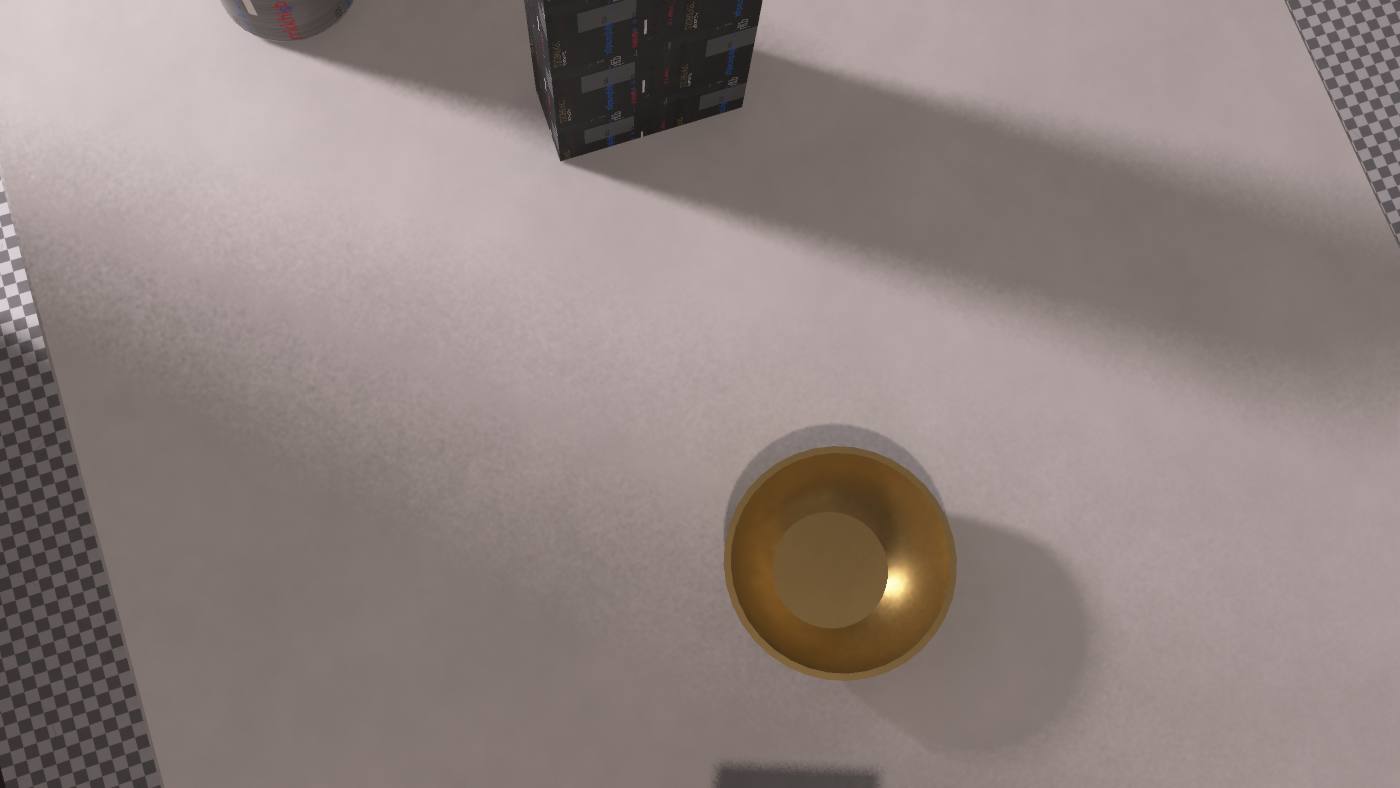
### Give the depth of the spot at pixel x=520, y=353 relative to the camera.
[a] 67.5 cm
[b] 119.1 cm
[a]

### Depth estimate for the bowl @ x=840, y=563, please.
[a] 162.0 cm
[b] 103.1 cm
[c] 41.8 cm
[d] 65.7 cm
[d]

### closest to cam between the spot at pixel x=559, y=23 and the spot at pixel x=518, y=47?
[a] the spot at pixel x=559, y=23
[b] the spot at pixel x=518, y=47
[a]

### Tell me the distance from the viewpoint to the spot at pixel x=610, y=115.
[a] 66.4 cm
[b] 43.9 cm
[a]

